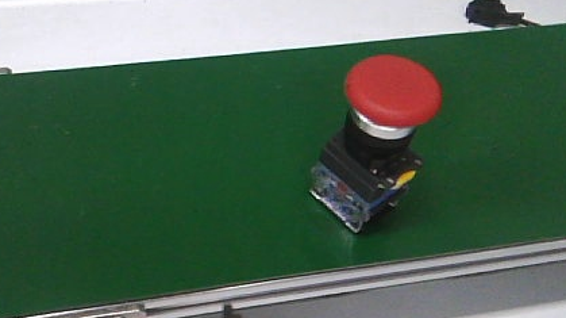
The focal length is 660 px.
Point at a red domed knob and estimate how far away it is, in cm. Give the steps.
Location: (393, 89)
Endpoints: (346, 90), (441, 90)
Span in pixels = 441 - 346 = 95 px
Physical span ~ 3.7 cm
Depth = focal length * physical span / span in pixels = 660 * 3.7 / 95 = 25.7 cm
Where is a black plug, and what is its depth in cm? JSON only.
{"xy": [485, 11], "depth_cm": 51.6}
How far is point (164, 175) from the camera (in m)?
0.329
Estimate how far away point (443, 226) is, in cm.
31.8
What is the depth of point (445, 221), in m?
0.320
